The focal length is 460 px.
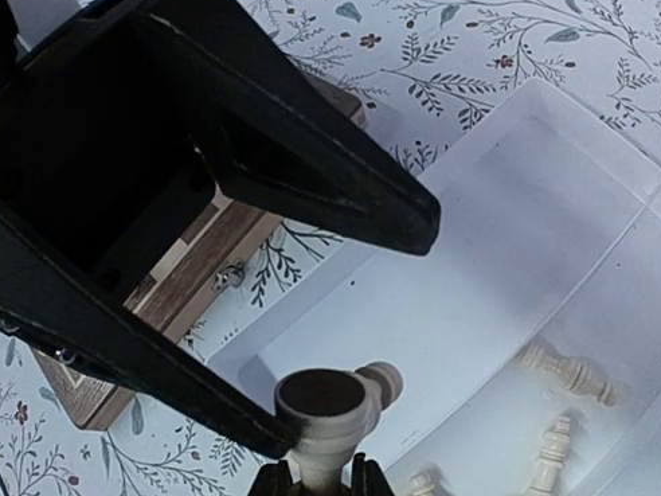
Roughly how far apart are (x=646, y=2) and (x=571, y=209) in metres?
0.235

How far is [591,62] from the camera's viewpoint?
0.287m

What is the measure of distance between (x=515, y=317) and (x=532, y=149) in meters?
0.110

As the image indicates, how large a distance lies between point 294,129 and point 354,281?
7.44 inches

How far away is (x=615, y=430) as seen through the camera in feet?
0.655

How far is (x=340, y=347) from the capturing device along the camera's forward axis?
0.256 metres

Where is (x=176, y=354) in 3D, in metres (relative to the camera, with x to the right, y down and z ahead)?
(-0.024, 0.017, 0.069)

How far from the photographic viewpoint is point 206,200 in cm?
14.0

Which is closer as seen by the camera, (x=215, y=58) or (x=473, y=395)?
(x=215, y=58)

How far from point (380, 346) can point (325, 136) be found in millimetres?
186

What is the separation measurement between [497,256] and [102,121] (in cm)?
22.0

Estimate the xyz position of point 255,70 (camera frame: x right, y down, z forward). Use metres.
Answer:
(-0.015, -0.035, 0.085)

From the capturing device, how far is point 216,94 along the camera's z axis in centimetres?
9.3

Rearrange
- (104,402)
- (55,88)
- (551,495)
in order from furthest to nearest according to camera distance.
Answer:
(104,402)
(551,495)
(55,88)

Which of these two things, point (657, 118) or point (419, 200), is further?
point (657, 118)

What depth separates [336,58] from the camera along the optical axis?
1.125 feet

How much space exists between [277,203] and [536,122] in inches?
9.07

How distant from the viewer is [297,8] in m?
0.380

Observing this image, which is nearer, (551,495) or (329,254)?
(551,495)

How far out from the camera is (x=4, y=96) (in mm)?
81

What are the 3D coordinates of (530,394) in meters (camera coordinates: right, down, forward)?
(0.107, 0.078, 0.221)

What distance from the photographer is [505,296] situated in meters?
0.244

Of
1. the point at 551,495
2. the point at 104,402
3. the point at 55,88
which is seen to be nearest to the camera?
the point at 55,88
